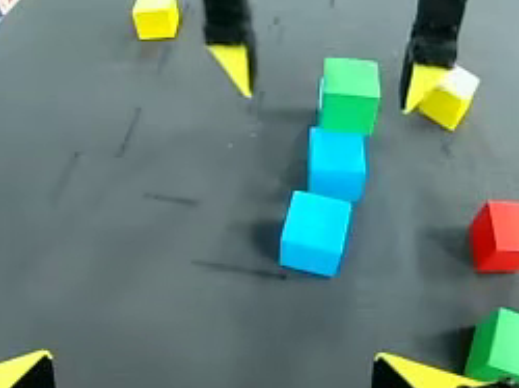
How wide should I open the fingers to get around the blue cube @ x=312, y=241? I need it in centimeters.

3

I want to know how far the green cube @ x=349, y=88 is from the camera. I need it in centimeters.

21

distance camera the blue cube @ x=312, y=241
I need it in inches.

8

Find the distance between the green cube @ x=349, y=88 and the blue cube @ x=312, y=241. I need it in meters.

0.08

